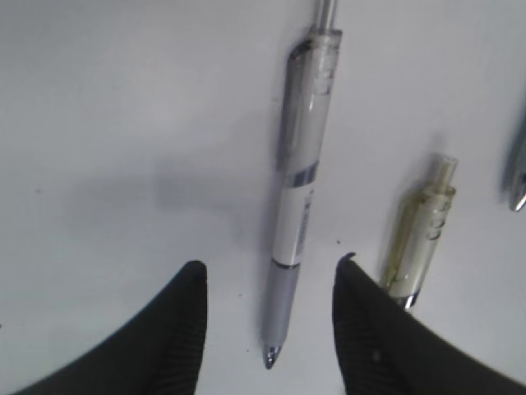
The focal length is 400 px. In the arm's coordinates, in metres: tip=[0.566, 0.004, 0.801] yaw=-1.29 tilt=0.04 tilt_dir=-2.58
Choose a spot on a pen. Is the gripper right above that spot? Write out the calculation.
Pen: pixel (313, 59)
Where the gripper would land: (269, 231)
Gap right in the picture: about 0.013 m
Gap up in the picture: about 0.063 m
Picture right, in the arm's axes = (cos(yaw), sin(yaw)) = (cos(-1.29), sin(-1.29)) = (0.277, -0.961)
Picture up, in the arm's axes = (-sin(yaw), cos(yaw)) = (0.961, 0.277)
Move = gap right * picture right + gap up * picture up = 0.013 * (0.277, -0.961) + 0.063 * (0.961, 0.277) = (0.064, 0.005) m
New position = tip + move = (0.566, 0.004) + (0.064, 0.005) = (0.630, 0.009) m
Length of the move = sqrt(0.064^2 + 0.005^2) = 0.064 m
Lined up (within 0.02 m)? 0.064 >= 0.02, so no
